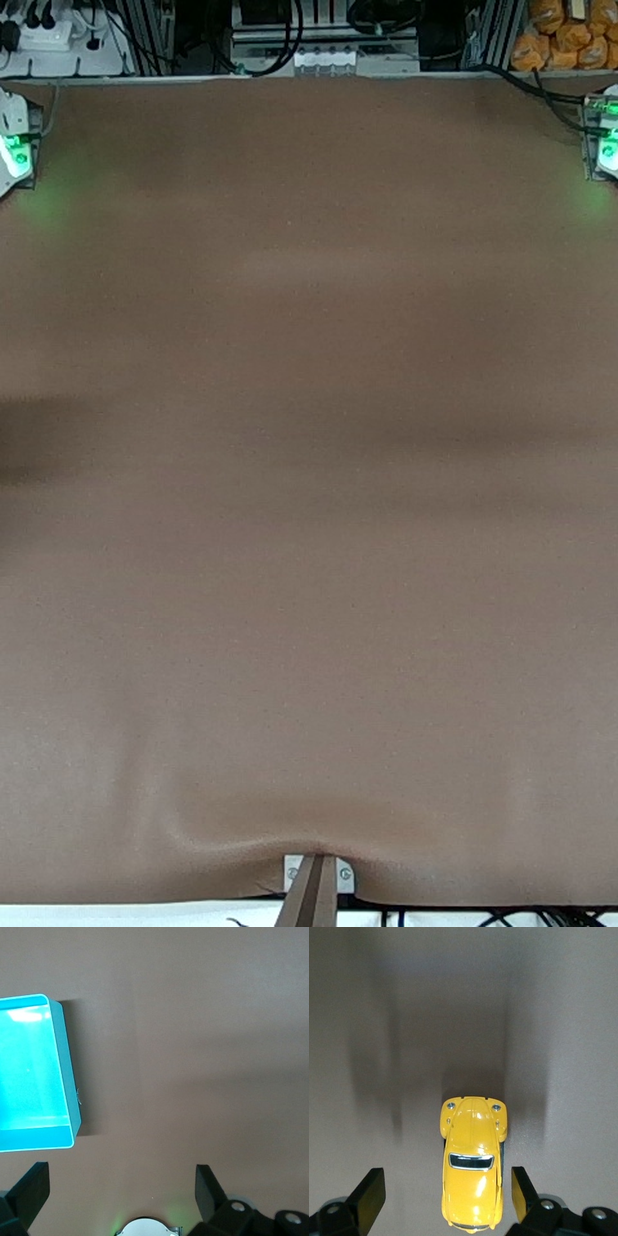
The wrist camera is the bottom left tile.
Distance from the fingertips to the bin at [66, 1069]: 423 mm.
